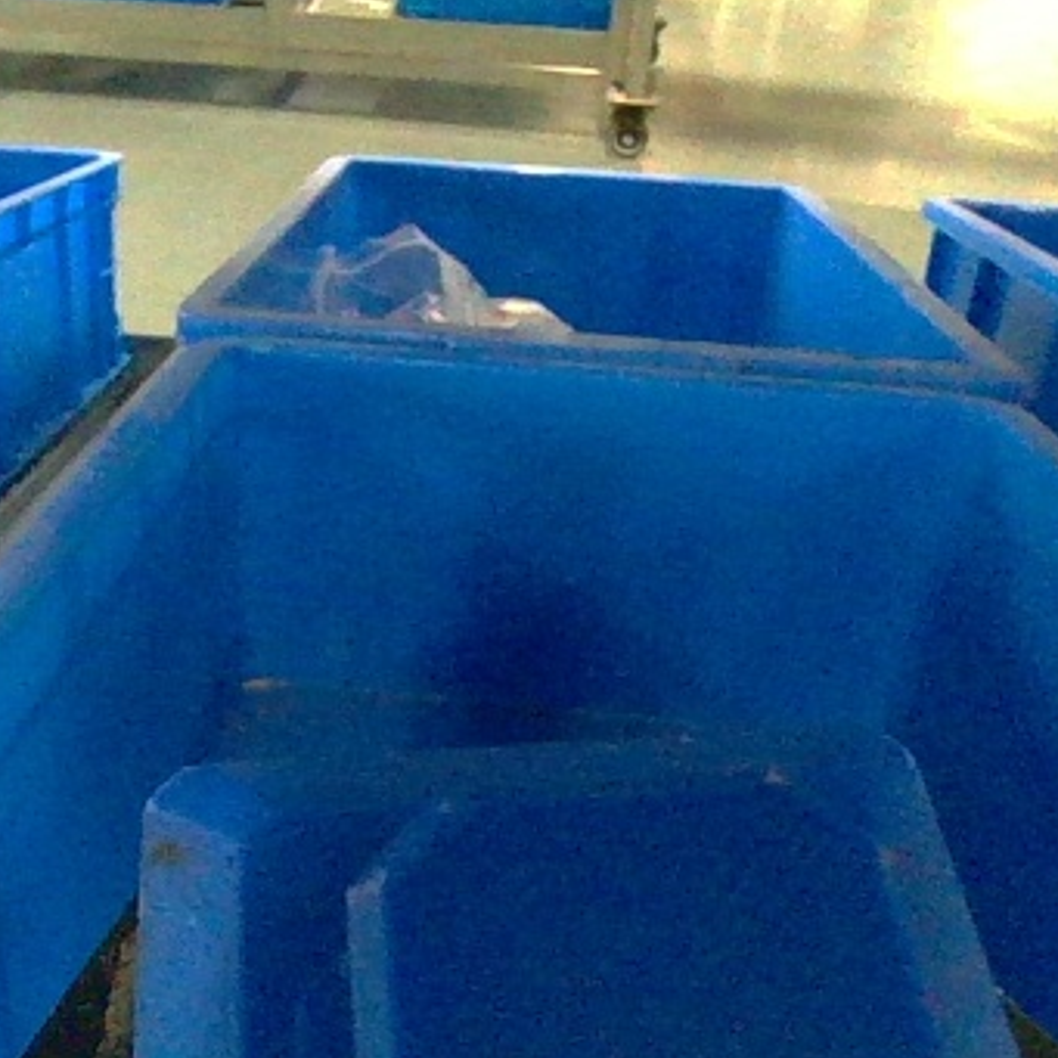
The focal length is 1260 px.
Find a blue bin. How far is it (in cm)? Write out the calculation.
Position in the image: (600, 1013)
Edges: (138, 1039), (1009, 1039)
Apparent span = 1009 - 138 = 871 px
Actual span ~ 4.6 cm
Depth = focal length * actual span / apparent span = 1260 * 4.6 / 871 = 6.7 cm
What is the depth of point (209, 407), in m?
0.470
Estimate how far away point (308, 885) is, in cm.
6.5
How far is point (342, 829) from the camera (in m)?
0.067
